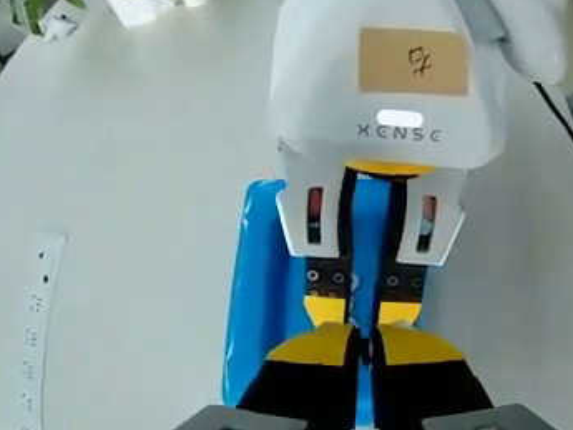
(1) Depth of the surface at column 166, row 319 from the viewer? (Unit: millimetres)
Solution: The estimated depth of the surface at column 166, row 319 from the camera is 291 mm.
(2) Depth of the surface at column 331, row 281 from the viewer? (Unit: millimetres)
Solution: The estimated depth of the surface at column 331, row 281 from the camera is 167 mm.
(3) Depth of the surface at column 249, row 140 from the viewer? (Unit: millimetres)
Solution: The estimated depth of the surface at column 249, row 140 from the camera is 351 mm.
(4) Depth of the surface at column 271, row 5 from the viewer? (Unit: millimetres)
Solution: The estimated depth of the surface at column 271, row 5 from the camera is 455 mm.
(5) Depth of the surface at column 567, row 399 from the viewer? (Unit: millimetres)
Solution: The estimated depth of the surface at column 567, row 399 from the camera is 182 mm.
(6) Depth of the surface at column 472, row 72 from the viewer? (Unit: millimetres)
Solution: The estimated depth of the surface at column 472, row 72 from the camera is 64 mm.
